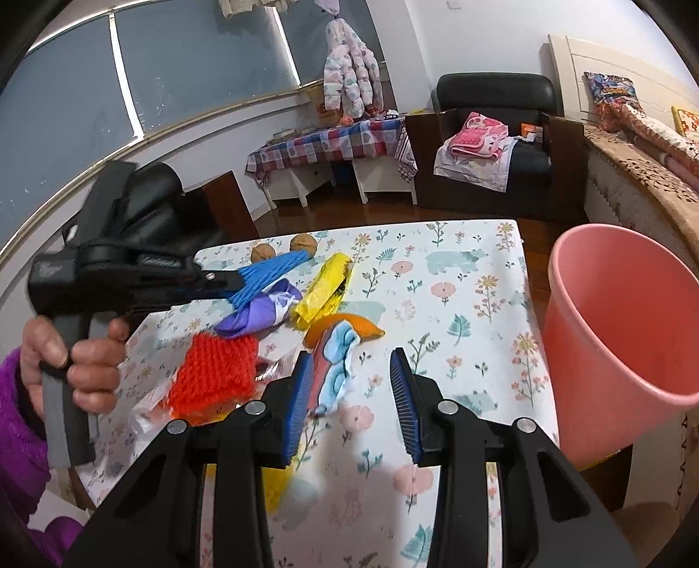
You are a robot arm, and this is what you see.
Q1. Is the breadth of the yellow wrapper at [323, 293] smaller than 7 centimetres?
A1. Yes

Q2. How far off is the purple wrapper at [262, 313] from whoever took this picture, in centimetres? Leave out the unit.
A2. 22.8

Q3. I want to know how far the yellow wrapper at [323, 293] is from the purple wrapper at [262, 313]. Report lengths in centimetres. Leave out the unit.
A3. 6.1

